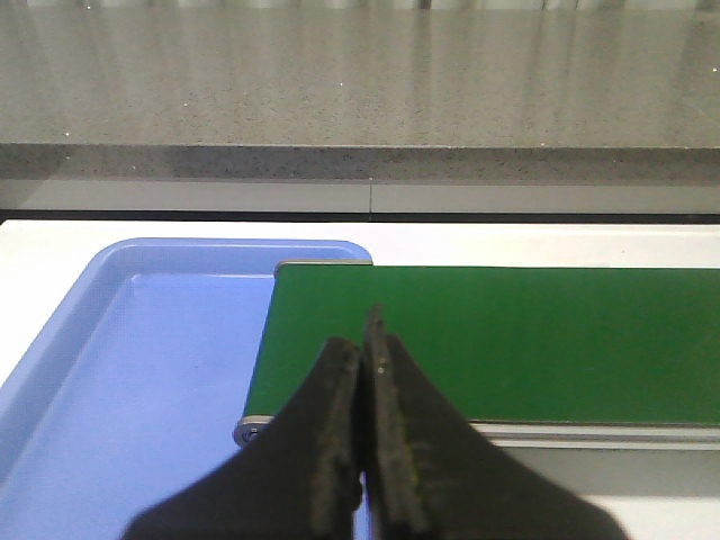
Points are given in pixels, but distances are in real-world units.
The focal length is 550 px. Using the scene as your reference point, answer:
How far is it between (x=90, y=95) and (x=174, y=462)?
50.3 centimetres

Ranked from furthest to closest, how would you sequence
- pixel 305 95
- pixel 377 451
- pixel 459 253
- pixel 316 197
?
pixel 305 95, pixel 316 197, pixel 459 253, pixel 377 451

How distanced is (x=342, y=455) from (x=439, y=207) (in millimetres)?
548

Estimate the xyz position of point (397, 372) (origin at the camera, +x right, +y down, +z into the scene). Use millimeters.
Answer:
(6, 22, 94)

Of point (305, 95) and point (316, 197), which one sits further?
point (305, 95)

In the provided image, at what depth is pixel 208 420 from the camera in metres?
0.399

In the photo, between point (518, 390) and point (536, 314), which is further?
point (536, 314)

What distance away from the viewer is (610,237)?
0.587 meters

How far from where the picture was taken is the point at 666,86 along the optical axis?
69.8 cm

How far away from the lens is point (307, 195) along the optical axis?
1.991ft

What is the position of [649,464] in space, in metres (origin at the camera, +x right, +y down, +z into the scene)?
(0.178, 0.135, 0.344)

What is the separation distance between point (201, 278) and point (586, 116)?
1.495 feet

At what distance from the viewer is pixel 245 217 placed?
626mm

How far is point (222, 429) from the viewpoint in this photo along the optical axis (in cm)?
39.3

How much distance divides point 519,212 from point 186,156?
0.365m

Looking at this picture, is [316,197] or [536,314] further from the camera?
[316,197]

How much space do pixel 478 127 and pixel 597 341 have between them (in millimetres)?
306

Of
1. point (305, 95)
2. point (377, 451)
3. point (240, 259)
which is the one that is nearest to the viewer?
point (377, 451)

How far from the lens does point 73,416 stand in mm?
402

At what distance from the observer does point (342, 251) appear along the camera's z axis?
0.528 metres

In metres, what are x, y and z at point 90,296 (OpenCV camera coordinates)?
(-0.234, 0.044, 0.481)

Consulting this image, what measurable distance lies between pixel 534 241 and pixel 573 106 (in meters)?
0.184

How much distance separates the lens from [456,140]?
0.583 meters
